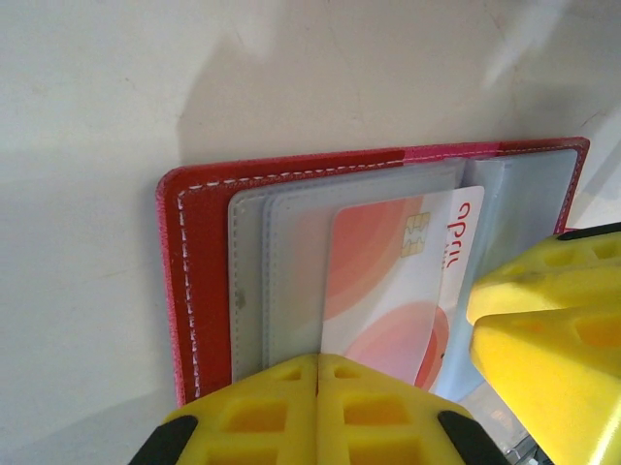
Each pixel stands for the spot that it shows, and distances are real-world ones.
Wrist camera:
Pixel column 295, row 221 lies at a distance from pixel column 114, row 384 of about 0.047 meters.
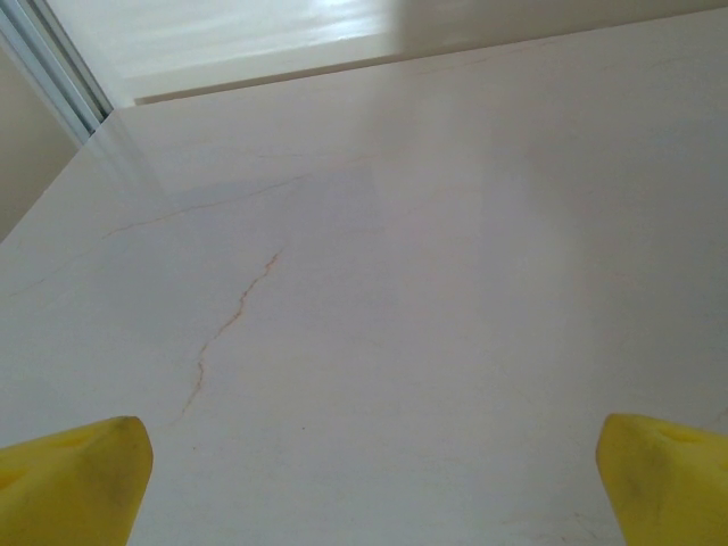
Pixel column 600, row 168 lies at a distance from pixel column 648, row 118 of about 0.061 meters.
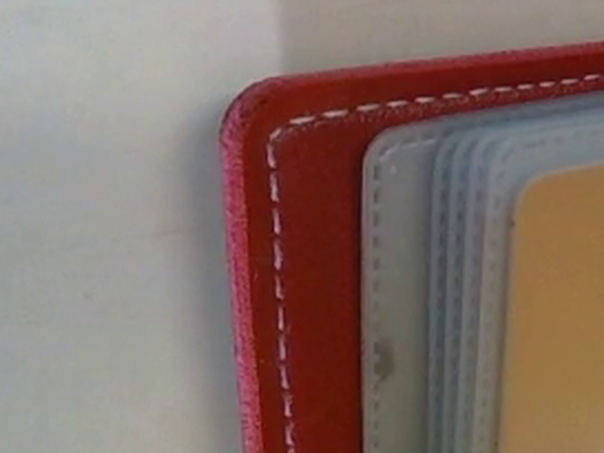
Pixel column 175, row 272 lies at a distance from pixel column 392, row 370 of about 0.021 meters.
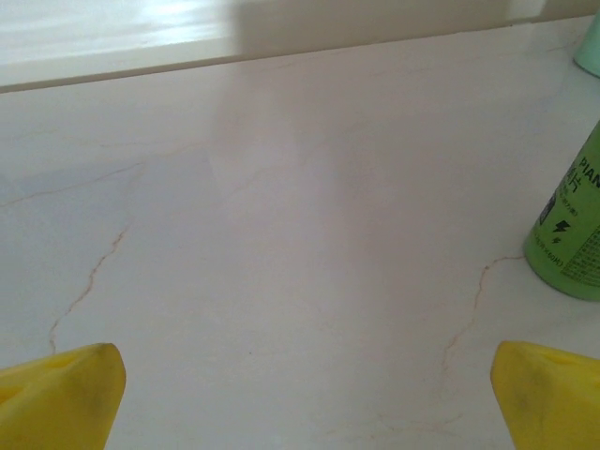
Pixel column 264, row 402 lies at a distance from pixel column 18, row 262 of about 0.175 meters.
